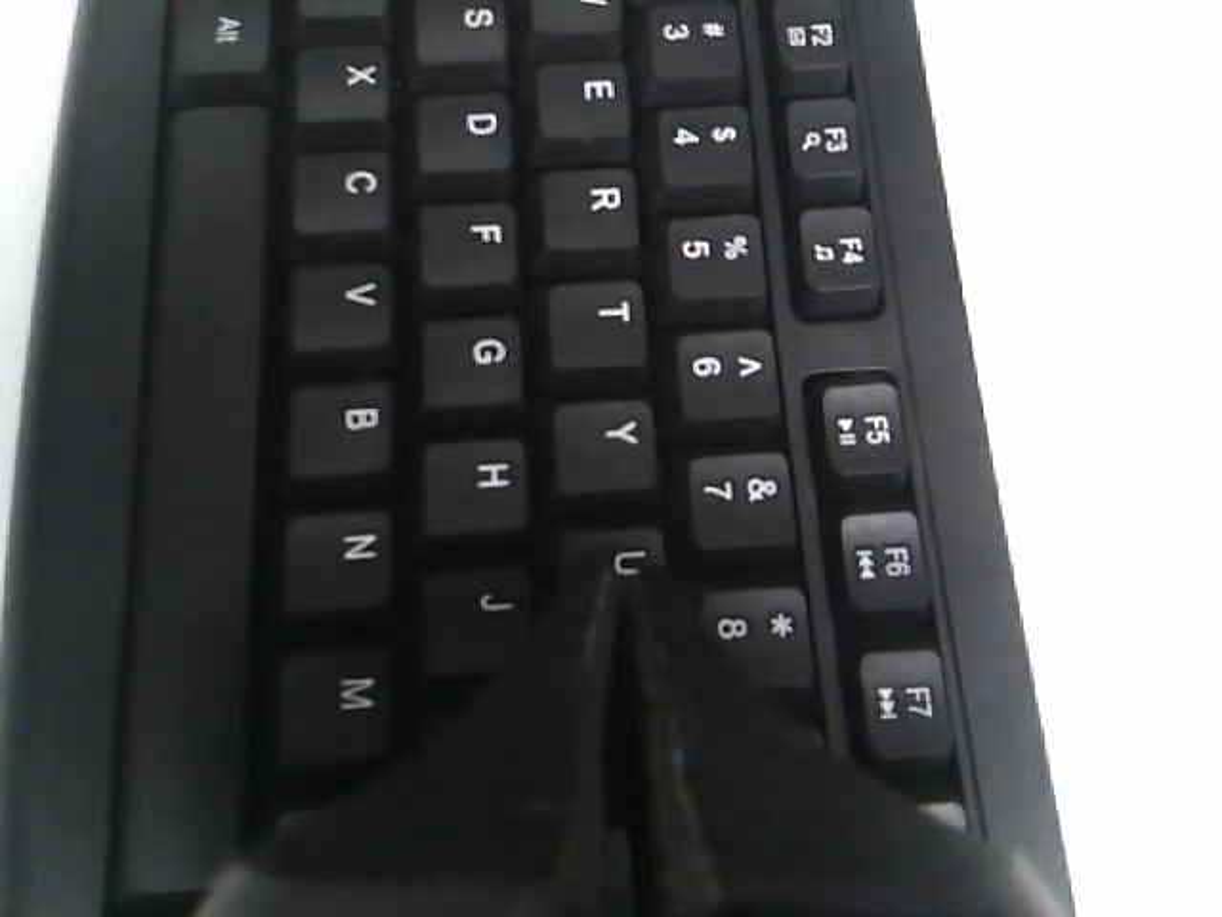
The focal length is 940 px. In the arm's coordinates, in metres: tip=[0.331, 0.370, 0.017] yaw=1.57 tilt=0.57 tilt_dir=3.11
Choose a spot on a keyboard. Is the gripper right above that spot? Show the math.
Keyboard: pixel (443, 304)
Where the gripper would land: (617, 681)
Offset right in the picture ≈ -0.027 m
Offset up in the picture ≈ 0.056 m
Picture right, in the arm's axes = (cos(yaw), sin(yaw)) = (cos(1.57), sin(1.57)) = (0.001, 1.000)
Picture up, in the arm's axes = (-sin(yaw), cos(yaw)) = (-1.000, 0.001)
Move = offset right * picture right + offset up * picture up = -0.027 * (0.001, 1.000) + 0.056 * (-1.000, 0.001) = (-0.056, -0.027) m
Goal = tip + move = (0.331, 0.370) + (-0.056, -0.027) = (0.275, 0.343) m
Length of the move = sqrt((-0.056)^2 + (-0.027)^2) = 0.062 m
Lined up (within 0.02 m)? 0.062 >= 0.02, so no
